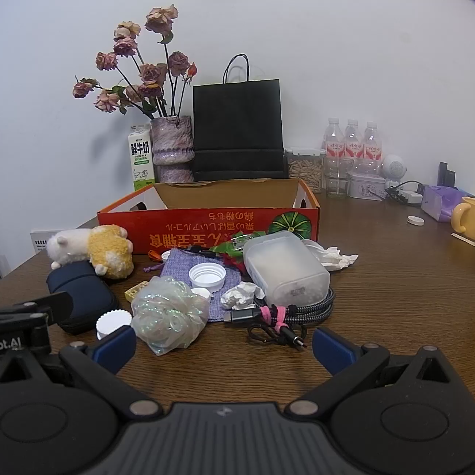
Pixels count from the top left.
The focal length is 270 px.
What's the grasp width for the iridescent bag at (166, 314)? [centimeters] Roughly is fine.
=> 6 centimeters
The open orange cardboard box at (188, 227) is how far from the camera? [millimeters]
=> 373 millimeters
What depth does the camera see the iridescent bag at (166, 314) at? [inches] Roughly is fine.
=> 8 inches
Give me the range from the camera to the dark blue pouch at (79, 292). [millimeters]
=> 265 millimeters
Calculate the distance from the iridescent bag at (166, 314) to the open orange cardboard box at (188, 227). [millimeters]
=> 191 millimeters
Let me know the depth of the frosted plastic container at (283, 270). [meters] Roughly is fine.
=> 0.25 meters
